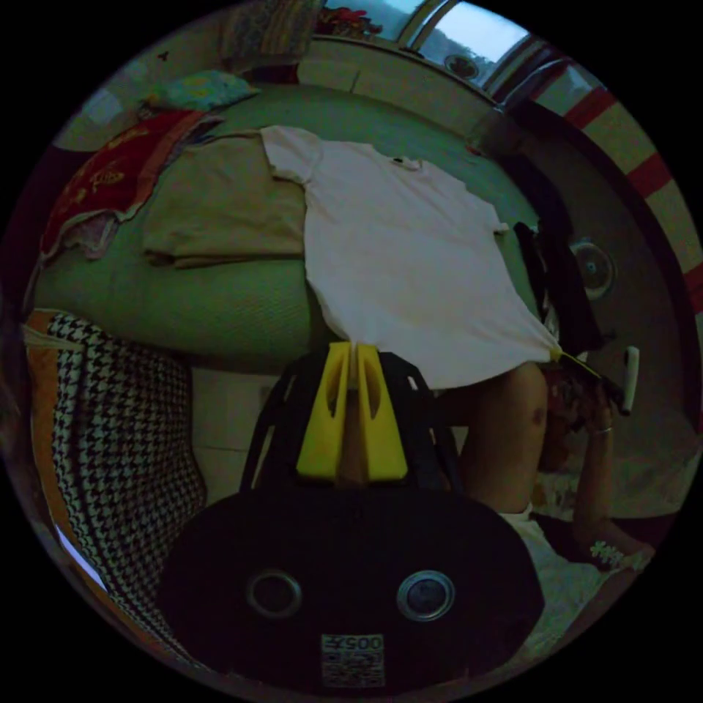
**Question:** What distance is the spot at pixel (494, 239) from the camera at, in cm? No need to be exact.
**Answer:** 71 cm

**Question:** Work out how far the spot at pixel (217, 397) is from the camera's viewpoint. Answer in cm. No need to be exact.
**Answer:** 105 cm

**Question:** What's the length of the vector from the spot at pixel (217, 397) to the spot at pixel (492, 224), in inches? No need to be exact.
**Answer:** 68 in

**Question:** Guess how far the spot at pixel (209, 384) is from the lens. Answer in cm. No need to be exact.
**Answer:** 104 cm

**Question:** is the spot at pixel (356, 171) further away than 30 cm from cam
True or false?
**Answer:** true

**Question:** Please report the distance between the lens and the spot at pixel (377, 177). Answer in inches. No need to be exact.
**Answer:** 23 in

